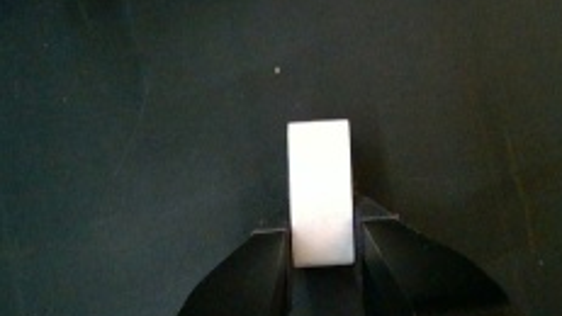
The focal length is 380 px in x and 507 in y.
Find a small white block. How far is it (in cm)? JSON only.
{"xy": [319, 151], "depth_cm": 12.6}
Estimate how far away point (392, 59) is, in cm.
16.0
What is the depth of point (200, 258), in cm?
16.2
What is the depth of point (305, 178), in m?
0.126
